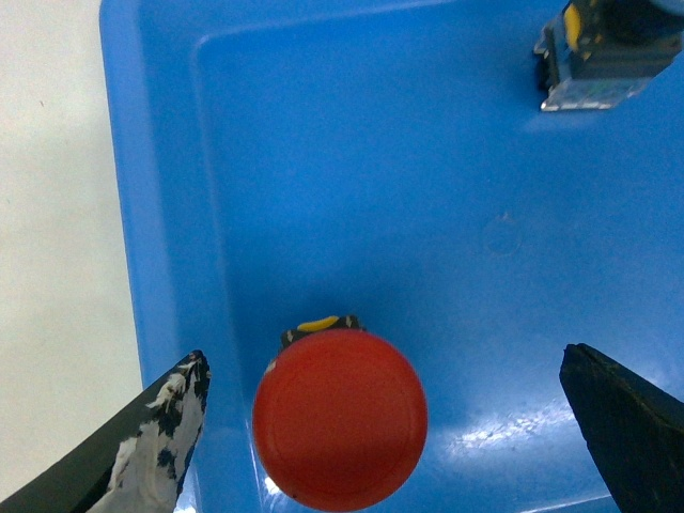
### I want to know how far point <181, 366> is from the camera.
It's 8.8 cm away.

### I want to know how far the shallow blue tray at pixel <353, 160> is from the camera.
It's 18.1 cm away.

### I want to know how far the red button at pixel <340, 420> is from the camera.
It's 9.4 cm away.

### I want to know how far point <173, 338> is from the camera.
It's 14.2 cm away.

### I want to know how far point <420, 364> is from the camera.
It's 17.1 cm away.

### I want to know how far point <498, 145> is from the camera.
It's 18.4 cm away.

